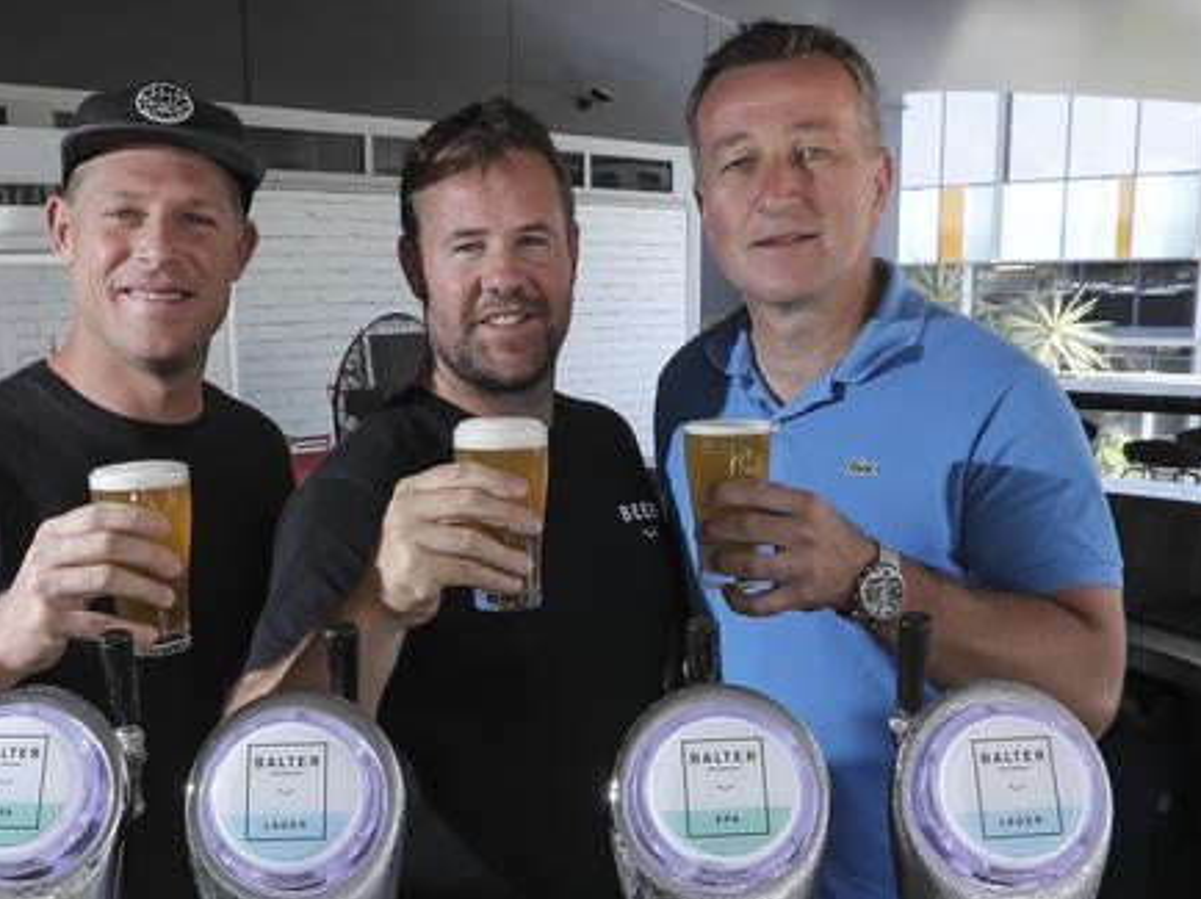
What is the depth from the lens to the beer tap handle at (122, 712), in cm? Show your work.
Opposite edges: (115, 630), (140, 814)
Real span across the view ≈ 10.0 cm
Span in the image = √((140 − 115)² + (814 − 630)²) = 186 px
Focal length ≈ 1420 px
Distance from the camera = focal length × real span / span in the image = 1420 × 10.0 / 186 = 76.3 cm
